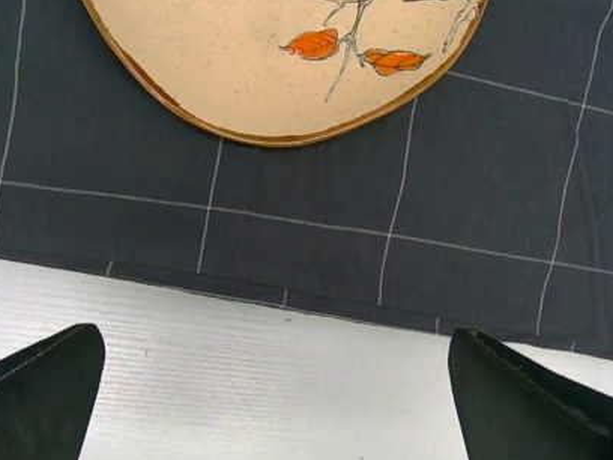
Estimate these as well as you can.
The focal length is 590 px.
- Which side of the dark placemat at 505,205 are the gripper jaws on in the image, right or left?
- Left
- I need the tan bird-pattern plate at 281,24 at the dark placemat at 505,205. Do I move it left or right in the picture?
- Right
- Which direction in the image, down or up, should the tan bird-pattern plate at 281,24 be moved toward the dark placemat at 505,205?
- Down
